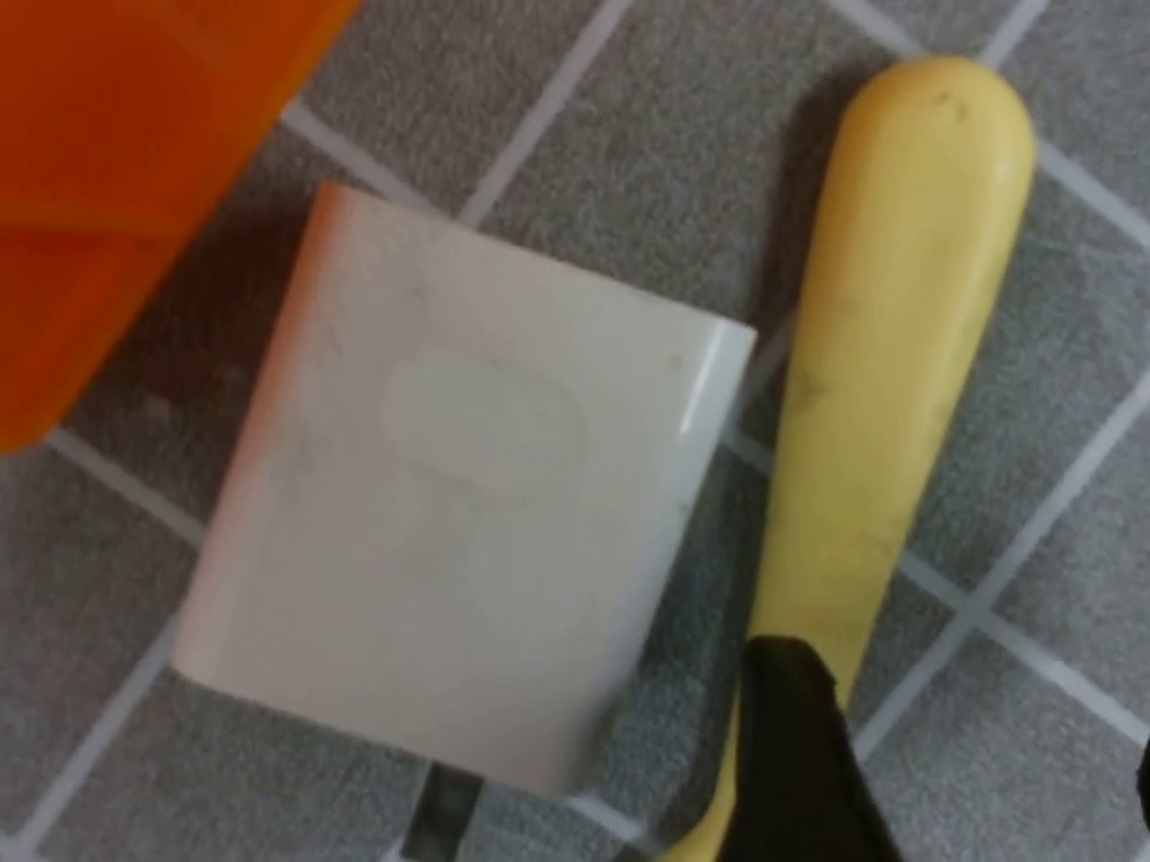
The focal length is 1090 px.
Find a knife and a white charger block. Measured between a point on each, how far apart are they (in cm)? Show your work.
Knife: pixel (881, 360), depth ≈ 12.1 cm
White charger block: pixel (468, 485), depth ≈ 10.4 cm
Difference across the image ≈ 4.6 cm
Depth difference = 12.1 - 10.4 = 1.7 cm
Total distance = √(difference across the image² + depth difference²) = √(4.6² + 1.7²) = 4.9 cm
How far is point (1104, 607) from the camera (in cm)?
13.5
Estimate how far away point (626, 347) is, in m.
0.103
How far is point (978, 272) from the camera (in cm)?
11.9
